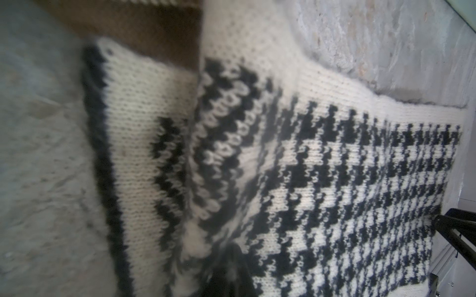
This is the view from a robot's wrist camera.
How far left or right of the fingertips is the scarf at (335,180)? I need it in m. Reply in plain English. -> The lateral offset of the scarf at (335,180) from the gripper fingertips is 0.074 m to the right.
